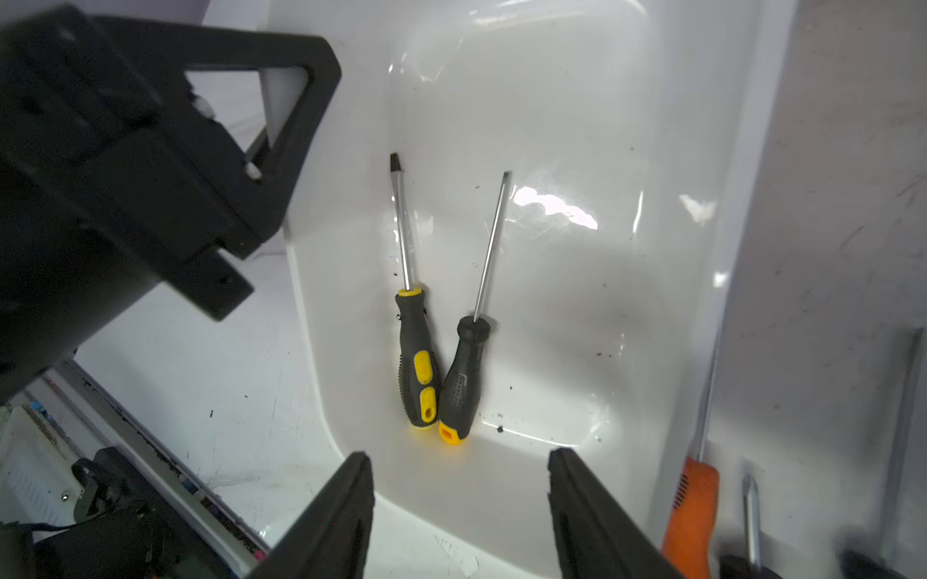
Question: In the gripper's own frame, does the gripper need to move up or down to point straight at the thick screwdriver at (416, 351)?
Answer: down

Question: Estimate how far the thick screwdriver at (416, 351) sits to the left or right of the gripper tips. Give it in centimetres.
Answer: 2.6 centimetres to the left

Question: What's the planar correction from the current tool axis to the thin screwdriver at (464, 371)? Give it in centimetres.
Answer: 0.2 centimetres to the right, then 3.7 centimetres down

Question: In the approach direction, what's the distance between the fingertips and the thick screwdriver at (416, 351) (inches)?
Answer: about 3.7 inches

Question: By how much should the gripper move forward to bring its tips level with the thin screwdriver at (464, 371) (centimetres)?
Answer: about 8.3 centimetres

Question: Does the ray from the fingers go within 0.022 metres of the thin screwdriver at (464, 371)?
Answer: no

